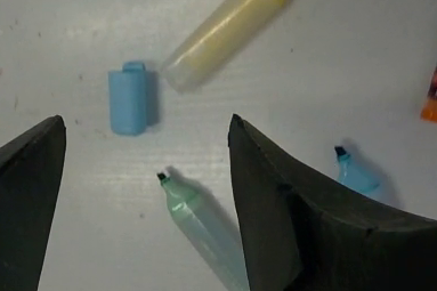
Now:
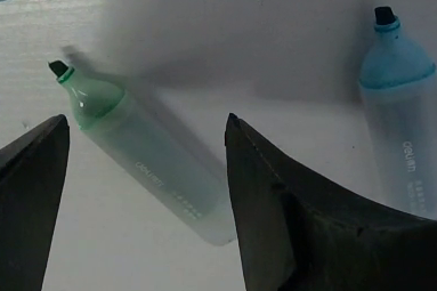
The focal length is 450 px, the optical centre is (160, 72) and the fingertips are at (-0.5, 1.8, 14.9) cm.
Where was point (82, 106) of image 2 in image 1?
[172, 200]
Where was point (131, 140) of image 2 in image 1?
[199, 226]
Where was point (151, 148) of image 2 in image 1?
[211, 233]
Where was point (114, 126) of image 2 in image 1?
[189, 214]
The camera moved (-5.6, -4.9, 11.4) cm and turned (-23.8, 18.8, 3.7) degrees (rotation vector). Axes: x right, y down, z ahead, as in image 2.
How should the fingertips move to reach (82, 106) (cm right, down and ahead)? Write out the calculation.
In image 1: (172, 200)
Lens distortion: small
Without the rotation = (172, 200) rotated by (23.8, -18.8, -3.7) degrees = (22, 13)
Disparity in y = 13 - 106 = -93 px
Pixels from centre = 13 - 72 = -59 px
Depth = (focal length * move down - pixels from centre * move ahead) / disparity = (450 * (-4.9) - (-59) * 11.4) / (-93) = (-2205 - (-672.6)) / (-93) = -1532.4 / (-93) = 16.5 cm
Right of the camera = (x - centre x) * depth / focal length = (82 - 160) * 16.5 / 450 = -2.9 cm
Down from the camera = (y - centre y) * depth / focal length = (106 - 72) * 16.5 / 450 = 1.2 cm
Offset = (right, down, depth) - fingertips = (-2.9, 1.2, 16.5) - (-0.5, 1.8, 14.9) = (-2.4, -0.6, 1.6) cm
Is that point where the fingertips would close? maybe
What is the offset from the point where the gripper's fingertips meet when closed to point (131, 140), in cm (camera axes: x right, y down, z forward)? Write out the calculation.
In image 1: (199, 226)
Lens distortion: small
Without the rotation = (199, 226) rotated by (23.8, -18.8, -3.7) degrees = (52, 35)
Disparity in y = 35 - 140 = -105 px
Pixels from centre = 35 - 72 = -37 px
Depth = (focal length * move down - pixels from centre * move ahead) / disparity = (450 * (-4.9) - (-37) * 11.4) / (-105) = (-2205 - (-421.8)) / (-105) = -1783.2 / (-105) = 17.0 cm
Right of the camera = (x - centre x) * depth / focal length = (131 - 160) * 17.0 / 450 = -1.1 cm
Down from the camera = (y - centre y) * depth / focal length = (140 - 72) * 17.0 / 450 = 2.6 cm
Offset = (right, down, depth) - fingertips = (-1.1, 2.6, 17.0) - (-0.5, 1.8, 14.9) = (-0.6, 0.8, 2.1) cm
Is that point where the fingertips would close? no
